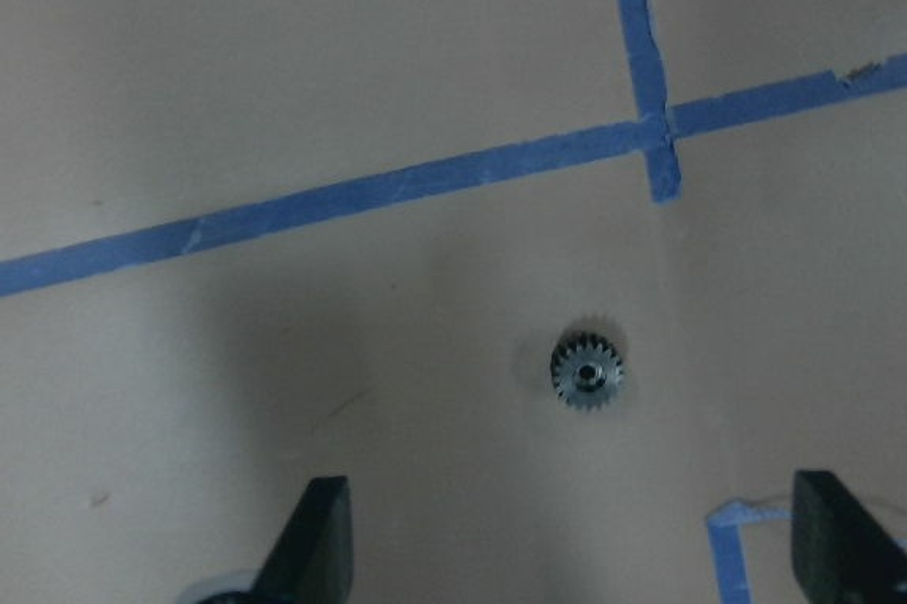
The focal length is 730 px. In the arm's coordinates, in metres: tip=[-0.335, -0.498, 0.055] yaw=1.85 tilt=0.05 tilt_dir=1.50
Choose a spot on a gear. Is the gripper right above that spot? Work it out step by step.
Gear: pixel (588, 373)
Going straight down, the gripper lands at: (540, 383)
Gap right in the picture ≈ 0.015 m
Gap up in the picture ≈ 0.004 m
Picture right, in the arm's axes = (cos(yaw), sin(yaw)) = (cos(1.85), sin(1.85)) = (-0.276, 0.961)
Picture up, in the arm's axes = (-sin(yaw), cos(yaw)) = (-0.961, -0.276)
Move = gap right × picture right + gap up × picture up = 0.015 × (-0.276, 0.961) + 0.004 × (-0.961, -0.276) = (-0.008, 0.013) m
Goal = tip + move = (-0.335, -0.498) + (-0.008, 0.013) = (-0.343, -0.485) m
Length of the move = √((-0.008)² + 0.013²) = 0.015 m
Lined up (within 0.02 m)? 0.015 < 0.02, so yes
